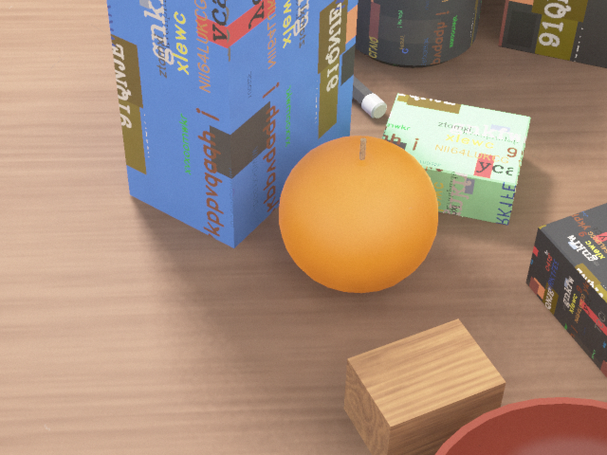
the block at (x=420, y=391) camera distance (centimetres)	43.2
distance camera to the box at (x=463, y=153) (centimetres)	54.0
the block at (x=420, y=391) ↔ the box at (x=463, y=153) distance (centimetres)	14.9
